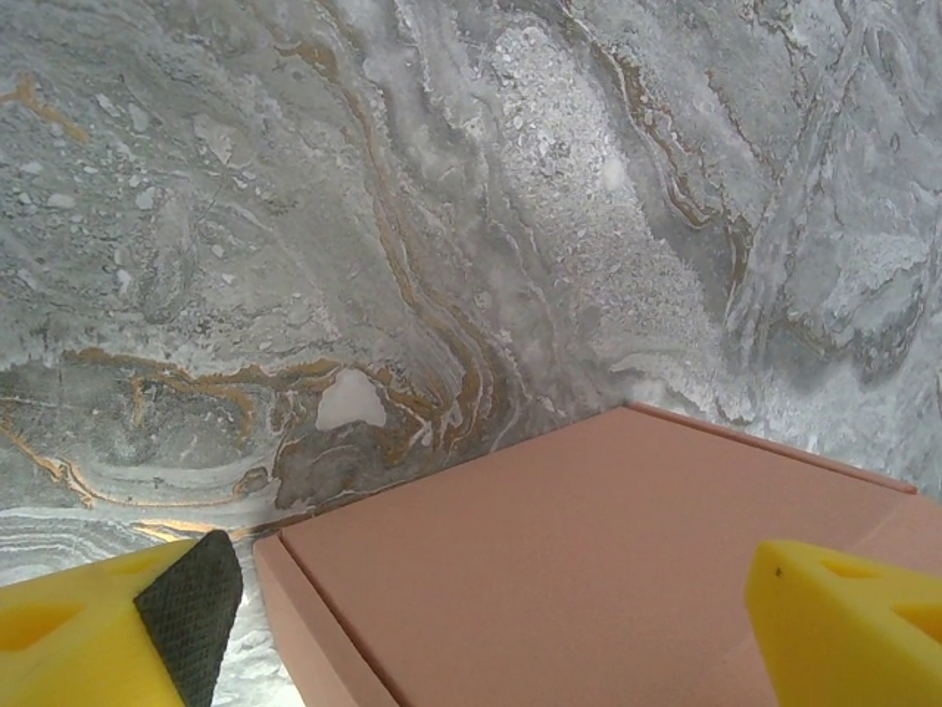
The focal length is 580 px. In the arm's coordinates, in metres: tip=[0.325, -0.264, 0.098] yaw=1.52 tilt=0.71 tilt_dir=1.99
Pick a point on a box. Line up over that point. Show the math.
Box: at (567, 567)
Going straight down, the gripper lands at: (302, 446)
Offset right in the picture: about 0.038 m
Offset up in the picture: about -0.020 m
Picture right, in the arm's axes = (cos(yaw), sin(yaw)) = (cos(1.52), sin(1.52)) = (0.051, 0.999)
Picture up, in the arm's axes = (-sin(yaw), cos(yaw)) = (-0.999, 0.051)
Move = offset right * picture right + offset up * picture up = 0.038 * (0.051, 0.999) + (-0.020) * (-0.999, 0.051) = (0.022, 0.037) m
Goal = tip + move = (0.325, -0.264) + (0.022, 0.037) = (0.347, -0.227) m
Distance to move = sqrt(0.022^2 + 0.037^2) = 0.043 m
Lined up to begin with (within 0.02 m)? 0.043 >= 0.02, so no
